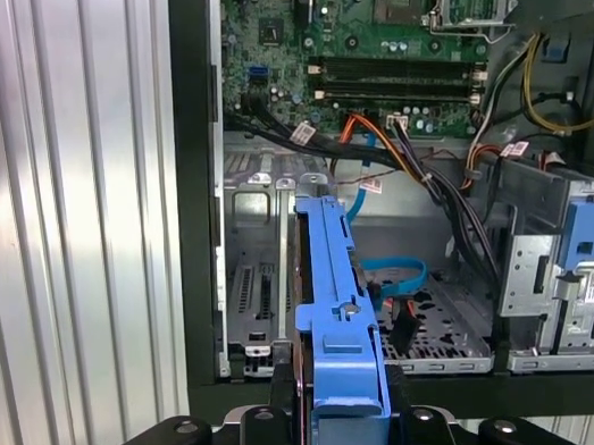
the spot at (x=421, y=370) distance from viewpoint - 32 cm
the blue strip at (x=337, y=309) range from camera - 15 cm
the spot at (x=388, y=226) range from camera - 47 cm
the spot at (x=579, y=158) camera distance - 43 cm
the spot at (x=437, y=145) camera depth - 44 cm
